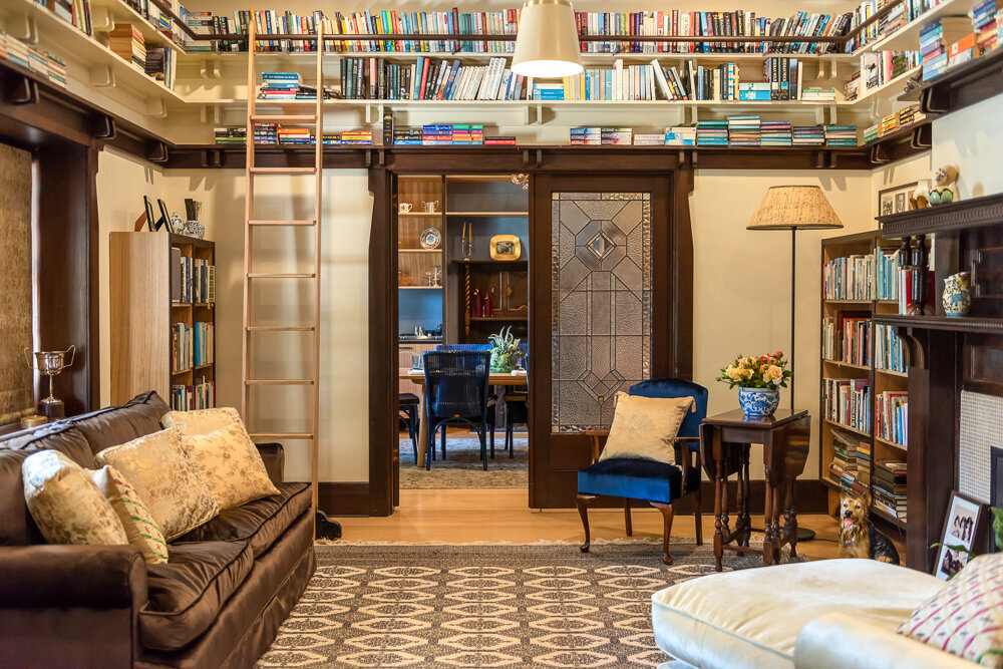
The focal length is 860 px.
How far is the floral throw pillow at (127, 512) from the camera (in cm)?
273.4
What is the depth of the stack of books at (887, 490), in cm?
452.7
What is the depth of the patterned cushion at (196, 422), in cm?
382.8
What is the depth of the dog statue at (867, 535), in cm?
431.6
